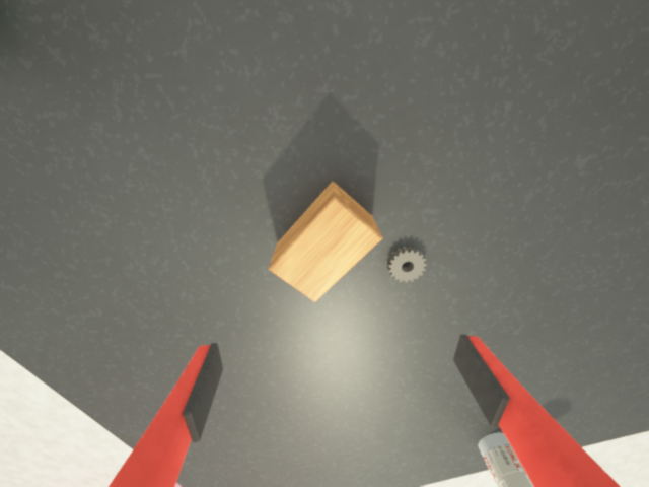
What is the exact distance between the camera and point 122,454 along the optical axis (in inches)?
58.54

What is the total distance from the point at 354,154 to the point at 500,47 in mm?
118

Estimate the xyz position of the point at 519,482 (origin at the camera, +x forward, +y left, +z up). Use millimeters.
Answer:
(323, -226, -277)

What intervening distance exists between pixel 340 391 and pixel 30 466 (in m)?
2.279

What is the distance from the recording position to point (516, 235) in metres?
0.249

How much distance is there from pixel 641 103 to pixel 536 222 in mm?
104

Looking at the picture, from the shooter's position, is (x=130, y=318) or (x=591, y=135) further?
(x=130, y=318)

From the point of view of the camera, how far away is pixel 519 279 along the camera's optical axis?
26.9cm

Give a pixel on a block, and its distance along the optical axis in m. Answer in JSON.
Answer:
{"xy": [325, 242], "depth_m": 0.199}

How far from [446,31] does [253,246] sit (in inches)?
8.45

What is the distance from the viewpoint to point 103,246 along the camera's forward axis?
25.2cm

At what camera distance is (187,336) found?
0.298m

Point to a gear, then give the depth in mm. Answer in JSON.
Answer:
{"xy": [409, 270], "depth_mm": 256}

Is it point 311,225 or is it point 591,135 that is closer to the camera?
point 311,225

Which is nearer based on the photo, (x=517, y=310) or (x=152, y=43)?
(x=152, y=43)

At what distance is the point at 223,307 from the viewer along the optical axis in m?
0.282

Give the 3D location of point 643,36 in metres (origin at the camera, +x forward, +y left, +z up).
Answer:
(0.186, -0.213, 0.139)

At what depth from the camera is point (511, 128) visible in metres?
0.211

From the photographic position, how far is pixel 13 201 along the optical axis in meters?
0.234
